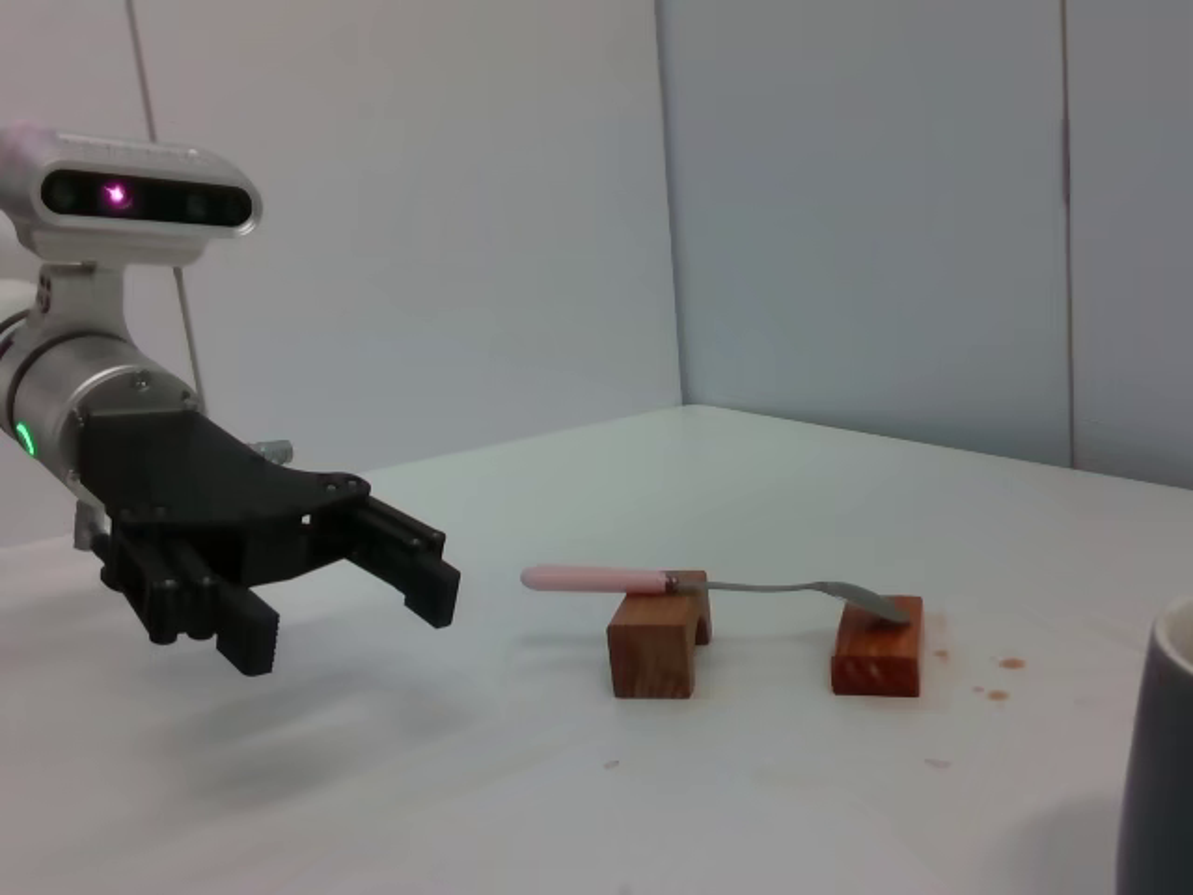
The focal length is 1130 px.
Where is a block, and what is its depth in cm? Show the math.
Position in the image: (877, 657)
Opposite edges: (836, 647), (921, 647)
Apparent size = 921 - 836 = 85 px
Actual size ≈ 3.0 cm
Distance = focal length × actual size / apparent size = 1130 × 3.0 / 85 = 39.9 cm
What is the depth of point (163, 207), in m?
0.393
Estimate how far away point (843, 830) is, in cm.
32.9
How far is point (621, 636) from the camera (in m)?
0.422
